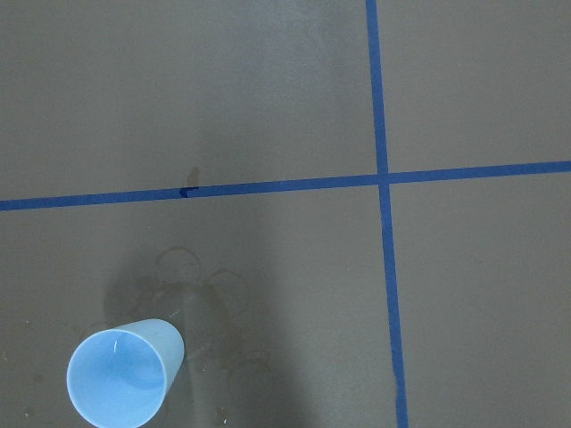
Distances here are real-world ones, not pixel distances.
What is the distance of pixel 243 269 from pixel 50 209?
0.20 metres

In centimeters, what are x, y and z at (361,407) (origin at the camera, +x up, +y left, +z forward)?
(-18.2, -7.1, 38.2)

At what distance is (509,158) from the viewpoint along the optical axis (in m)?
0.38

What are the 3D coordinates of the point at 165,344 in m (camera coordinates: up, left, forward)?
(-0.108, 0.098, 0.335)

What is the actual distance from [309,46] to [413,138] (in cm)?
13.2

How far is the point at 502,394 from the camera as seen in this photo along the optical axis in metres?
0.38

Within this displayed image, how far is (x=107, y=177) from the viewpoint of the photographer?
397 mm

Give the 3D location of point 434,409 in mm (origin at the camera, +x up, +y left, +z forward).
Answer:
(-182, -138, 379)

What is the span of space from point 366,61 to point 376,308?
233 millimetres

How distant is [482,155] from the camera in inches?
15.03

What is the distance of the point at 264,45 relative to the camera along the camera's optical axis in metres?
0.39

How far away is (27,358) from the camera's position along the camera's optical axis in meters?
0.40

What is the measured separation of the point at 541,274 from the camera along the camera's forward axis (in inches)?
14.85

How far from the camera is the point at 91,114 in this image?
0.40 meters

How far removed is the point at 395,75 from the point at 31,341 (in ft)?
1.42

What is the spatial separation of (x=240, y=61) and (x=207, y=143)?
8.5cm

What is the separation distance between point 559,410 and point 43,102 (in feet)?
1.86

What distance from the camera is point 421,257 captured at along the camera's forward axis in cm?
38.2
